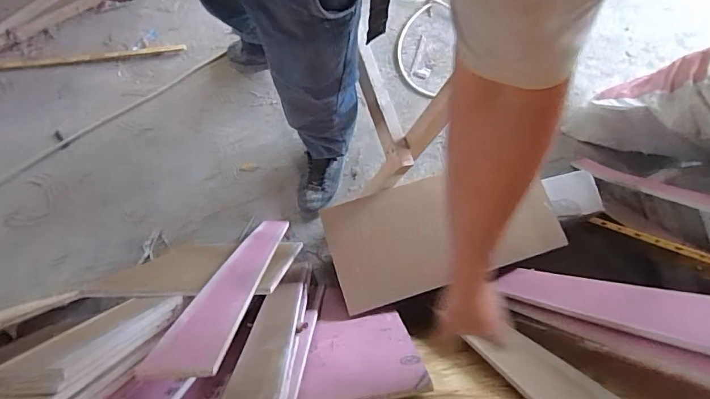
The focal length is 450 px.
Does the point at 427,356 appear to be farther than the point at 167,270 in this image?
No

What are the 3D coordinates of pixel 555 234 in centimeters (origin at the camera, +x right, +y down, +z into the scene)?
(42.0, 7.4, 95.1)

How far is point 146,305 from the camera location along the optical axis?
62.0cm

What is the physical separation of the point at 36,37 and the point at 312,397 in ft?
4.51

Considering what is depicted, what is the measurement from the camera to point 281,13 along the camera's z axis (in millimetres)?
532

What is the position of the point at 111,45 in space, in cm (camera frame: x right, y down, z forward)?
(-73.0, -46.3, 136.0)

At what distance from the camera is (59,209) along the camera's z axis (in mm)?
1235

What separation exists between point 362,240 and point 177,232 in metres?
0.56

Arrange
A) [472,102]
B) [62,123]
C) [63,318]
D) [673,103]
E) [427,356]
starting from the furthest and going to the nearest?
[62,123]
[63,318]
[673,103]
[427,356]
[472,102]

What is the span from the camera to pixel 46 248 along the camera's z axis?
3.929 ft

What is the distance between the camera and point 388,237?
3.210 feet

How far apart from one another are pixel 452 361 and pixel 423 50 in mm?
982

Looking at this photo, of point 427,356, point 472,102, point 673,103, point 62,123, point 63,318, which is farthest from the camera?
point 62,123

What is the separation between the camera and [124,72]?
4.413 feet

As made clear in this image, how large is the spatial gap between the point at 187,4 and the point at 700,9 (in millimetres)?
1604

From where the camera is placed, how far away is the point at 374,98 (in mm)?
894

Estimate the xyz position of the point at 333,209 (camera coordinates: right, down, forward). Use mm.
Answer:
(-46, 22, 986)

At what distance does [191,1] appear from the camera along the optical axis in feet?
4.58

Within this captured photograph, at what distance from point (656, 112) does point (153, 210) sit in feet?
4.24

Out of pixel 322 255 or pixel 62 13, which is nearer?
pixel 322 255

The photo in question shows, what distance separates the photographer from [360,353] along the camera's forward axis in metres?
0.74

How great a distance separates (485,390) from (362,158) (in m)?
0.77
